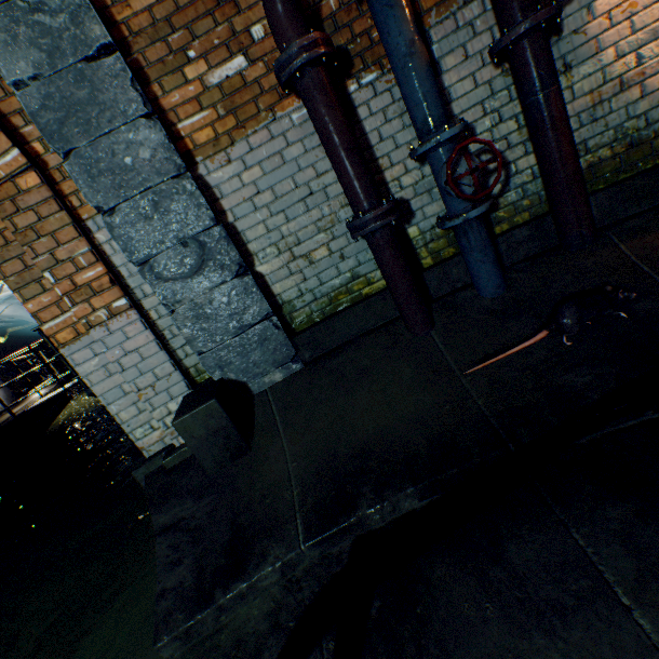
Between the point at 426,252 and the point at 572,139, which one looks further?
the point at 426,252

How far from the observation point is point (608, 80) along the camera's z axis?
87.4 inches

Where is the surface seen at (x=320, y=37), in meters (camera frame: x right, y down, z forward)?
(-0.05, -1.65, 1.97)

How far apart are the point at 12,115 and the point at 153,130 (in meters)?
0.92

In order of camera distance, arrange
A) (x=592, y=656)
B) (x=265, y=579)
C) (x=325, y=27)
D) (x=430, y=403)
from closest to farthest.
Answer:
(x=592, y=656), (x=265, y=579), (x=430, y=403), (x=325, y=27)

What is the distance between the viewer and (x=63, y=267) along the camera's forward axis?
2404 millimetres

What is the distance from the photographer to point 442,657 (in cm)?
112

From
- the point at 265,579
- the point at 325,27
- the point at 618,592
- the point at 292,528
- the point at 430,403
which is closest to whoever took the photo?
the point at 618,592

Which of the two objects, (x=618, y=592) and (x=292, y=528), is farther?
(x=292, y=528)

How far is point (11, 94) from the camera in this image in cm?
227

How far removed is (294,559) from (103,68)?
302 centimetres

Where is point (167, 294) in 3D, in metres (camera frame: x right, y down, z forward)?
(-1.16, -0.25, 2.51)

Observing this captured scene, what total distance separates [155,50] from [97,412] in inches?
375

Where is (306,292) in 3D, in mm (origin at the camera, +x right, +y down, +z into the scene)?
(-188, -303, 2839)

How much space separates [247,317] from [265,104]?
4.95 ft

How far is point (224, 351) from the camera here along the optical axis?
105 inches

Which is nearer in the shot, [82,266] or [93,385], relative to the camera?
[82,266]

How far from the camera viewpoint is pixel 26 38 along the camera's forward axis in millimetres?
2073

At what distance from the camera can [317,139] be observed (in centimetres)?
253

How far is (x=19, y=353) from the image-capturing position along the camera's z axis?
9081 millimetres

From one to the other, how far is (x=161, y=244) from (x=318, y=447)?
175 centimetres

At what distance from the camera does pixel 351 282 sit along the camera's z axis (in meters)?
2.83

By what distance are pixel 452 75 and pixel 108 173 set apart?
2382 mm
